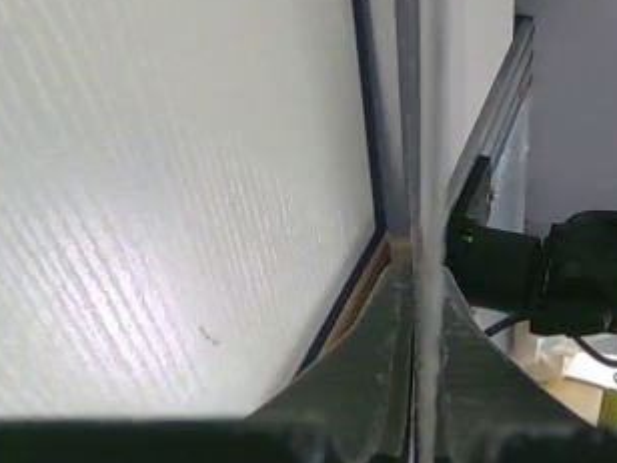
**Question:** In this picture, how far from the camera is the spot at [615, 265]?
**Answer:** Approximately 19.8 inches.

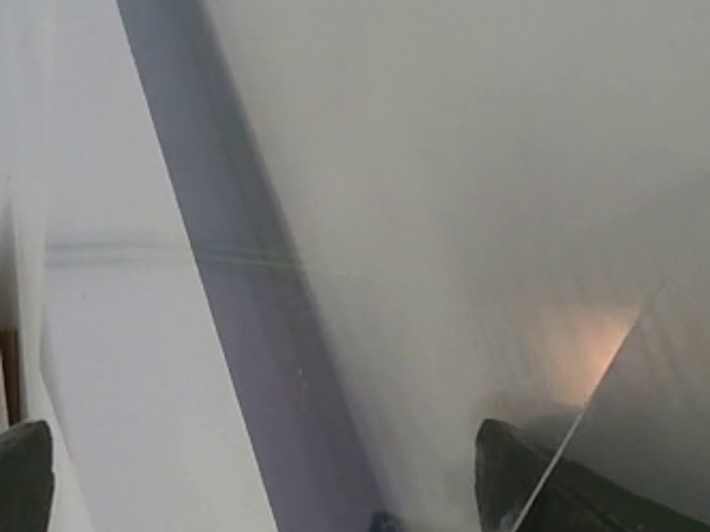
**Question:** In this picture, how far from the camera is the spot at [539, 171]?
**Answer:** Approximately 5.6 inches.

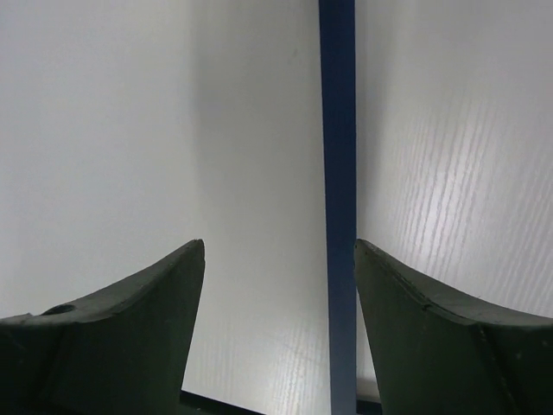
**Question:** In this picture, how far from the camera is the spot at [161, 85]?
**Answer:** Approximately 9.6 inches.

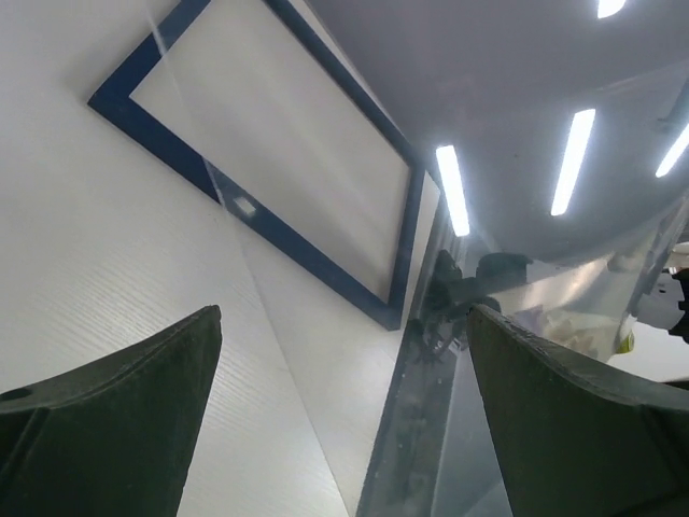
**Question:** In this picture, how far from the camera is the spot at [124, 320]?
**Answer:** Approximately 13.2 inches.

